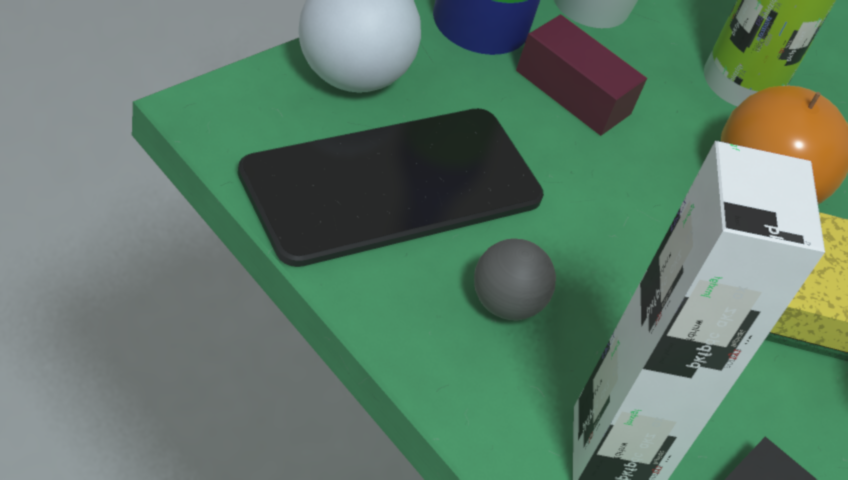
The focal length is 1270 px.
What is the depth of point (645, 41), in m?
0.788
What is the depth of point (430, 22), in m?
0.759
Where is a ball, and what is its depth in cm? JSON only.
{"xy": [514, 279], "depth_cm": 59.7}
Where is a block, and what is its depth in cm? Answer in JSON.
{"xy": [580, 74], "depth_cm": 71.1}
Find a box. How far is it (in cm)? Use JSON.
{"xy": [698, 313], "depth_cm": 46.8}
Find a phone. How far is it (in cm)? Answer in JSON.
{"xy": [387, 185], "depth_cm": 65.6}
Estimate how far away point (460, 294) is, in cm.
63.0
